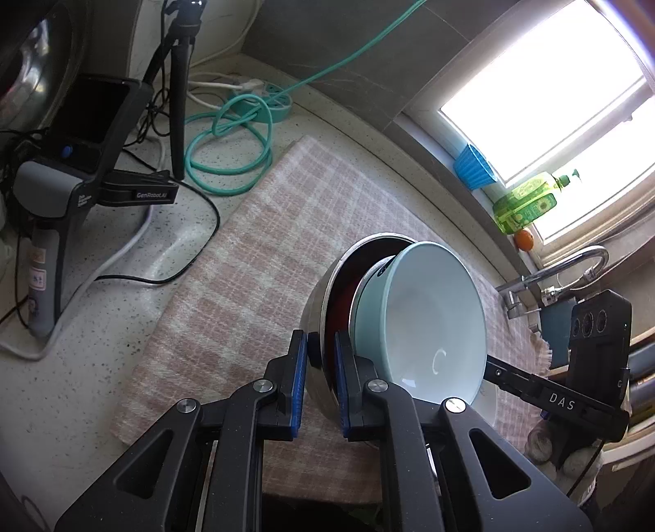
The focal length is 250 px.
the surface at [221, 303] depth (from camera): 20 cm
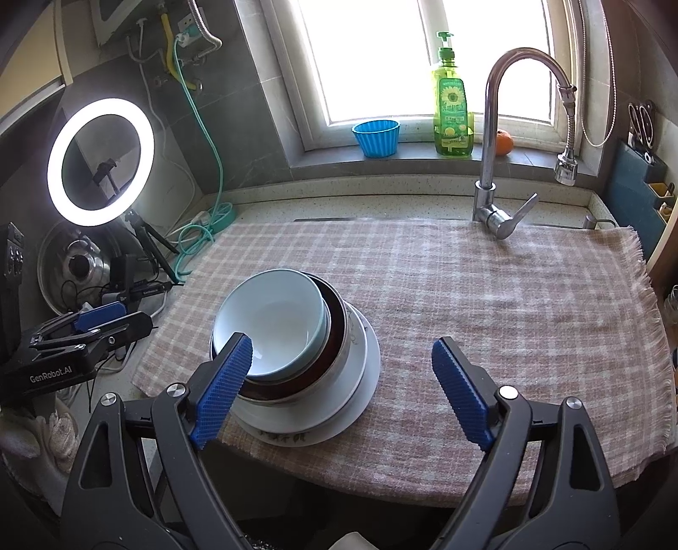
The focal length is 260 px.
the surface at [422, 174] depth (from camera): 54 cm
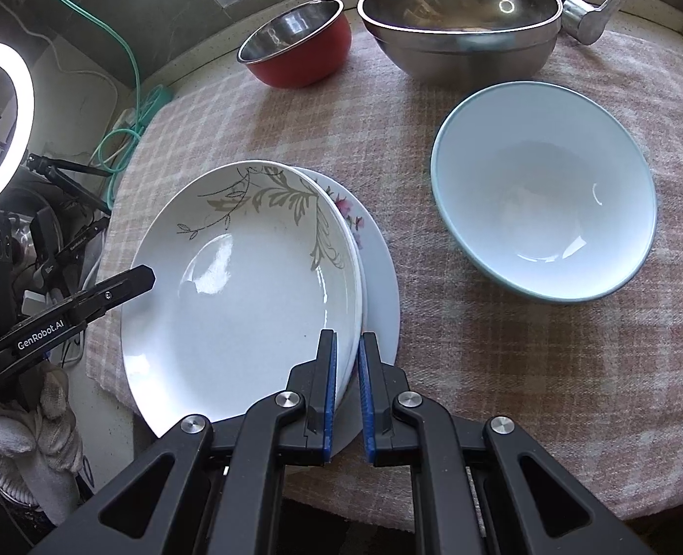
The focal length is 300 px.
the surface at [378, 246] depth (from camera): 15 cm
